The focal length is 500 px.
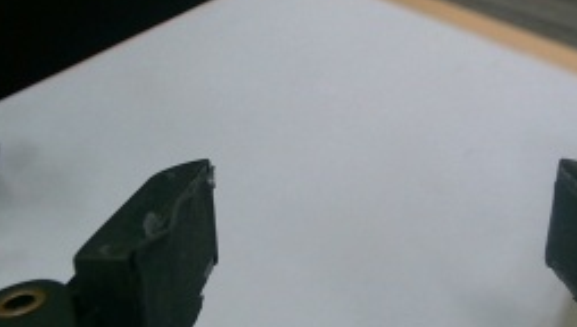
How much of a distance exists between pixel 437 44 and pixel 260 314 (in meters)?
0.293

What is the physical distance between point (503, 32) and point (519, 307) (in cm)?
30.1

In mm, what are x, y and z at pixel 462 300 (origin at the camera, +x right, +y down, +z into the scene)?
(99, 78, 272)

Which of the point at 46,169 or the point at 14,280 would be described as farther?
the point at 46,169

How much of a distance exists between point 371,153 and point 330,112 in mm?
58

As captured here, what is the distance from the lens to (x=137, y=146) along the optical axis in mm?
409

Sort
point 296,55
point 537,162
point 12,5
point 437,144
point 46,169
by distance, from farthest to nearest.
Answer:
point 12,5, point 296,55, point 46,169, point 437,144, point 537,162

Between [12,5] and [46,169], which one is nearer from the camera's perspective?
[46,169]

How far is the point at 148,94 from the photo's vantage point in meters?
0.456

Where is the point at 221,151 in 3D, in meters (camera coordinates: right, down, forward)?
(-0.050, -0.010, 0.388)

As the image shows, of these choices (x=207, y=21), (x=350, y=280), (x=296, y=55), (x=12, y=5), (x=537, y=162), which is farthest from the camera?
(x=12, y=5)

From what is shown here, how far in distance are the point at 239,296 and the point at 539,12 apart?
162.2cm

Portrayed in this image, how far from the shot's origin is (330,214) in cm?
32.9

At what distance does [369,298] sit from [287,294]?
0.048 meters

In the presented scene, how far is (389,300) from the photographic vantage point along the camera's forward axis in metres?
0.280

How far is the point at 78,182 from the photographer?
390 mm

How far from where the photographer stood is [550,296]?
0.867 ft

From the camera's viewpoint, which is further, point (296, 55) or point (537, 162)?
point (296, 55)

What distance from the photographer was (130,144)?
0.411 metres

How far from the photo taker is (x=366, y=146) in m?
0.367

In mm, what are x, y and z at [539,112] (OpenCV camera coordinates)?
(194, -40, 363)

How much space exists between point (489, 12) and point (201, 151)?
149.9 cm

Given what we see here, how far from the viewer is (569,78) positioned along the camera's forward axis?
383 millimetres
